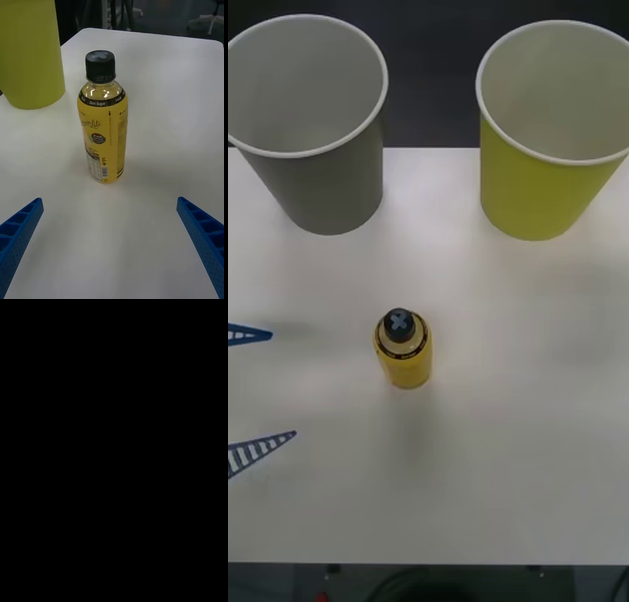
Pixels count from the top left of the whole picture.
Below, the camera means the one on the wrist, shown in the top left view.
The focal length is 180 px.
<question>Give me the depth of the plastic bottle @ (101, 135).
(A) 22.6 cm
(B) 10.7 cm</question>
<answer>A</answer>
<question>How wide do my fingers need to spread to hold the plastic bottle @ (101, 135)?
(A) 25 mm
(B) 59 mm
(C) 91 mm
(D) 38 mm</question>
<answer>B</answer>
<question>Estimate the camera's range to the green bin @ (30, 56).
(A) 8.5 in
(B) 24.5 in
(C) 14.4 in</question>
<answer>C</answer>
